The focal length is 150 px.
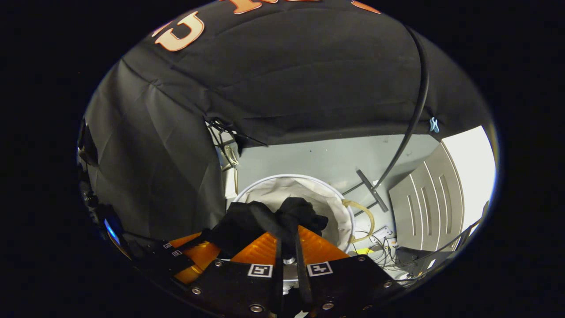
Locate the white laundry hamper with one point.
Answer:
[335,198]

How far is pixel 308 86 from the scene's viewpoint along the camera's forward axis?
2.054ft

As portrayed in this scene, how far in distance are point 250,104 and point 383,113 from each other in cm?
86.9

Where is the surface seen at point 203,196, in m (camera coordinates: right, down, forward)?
(-0.621, 0.302, 0.936)

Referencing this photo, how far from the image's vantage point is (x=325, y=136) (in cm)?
102.9

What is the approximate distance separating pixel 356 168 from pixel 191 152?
1.15 m

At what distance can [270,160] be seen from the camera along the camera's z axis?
1.12 metres

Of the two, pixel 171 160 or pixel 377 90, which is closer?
pixel 377 90

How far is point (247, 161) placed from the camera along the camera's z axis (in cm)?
117.2

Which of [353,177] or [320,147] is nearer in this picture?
[353,177]

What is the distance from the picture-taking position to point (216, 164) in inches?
39.85

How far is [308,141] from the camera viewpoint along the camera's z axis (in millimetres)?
1109

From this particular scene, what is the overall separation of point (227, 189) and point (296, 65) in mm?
1040

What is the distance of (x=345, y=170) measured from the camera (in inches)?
35.70

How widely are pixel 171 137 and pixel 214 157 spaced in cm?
38.8

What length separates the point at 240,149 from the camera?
1224 mm

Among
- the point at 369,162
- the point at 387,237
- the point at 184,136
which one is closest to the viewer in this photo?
the point at 387,237

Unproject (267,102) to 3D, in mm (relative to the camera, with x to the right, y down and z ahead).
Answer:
(-95, -400, 757)
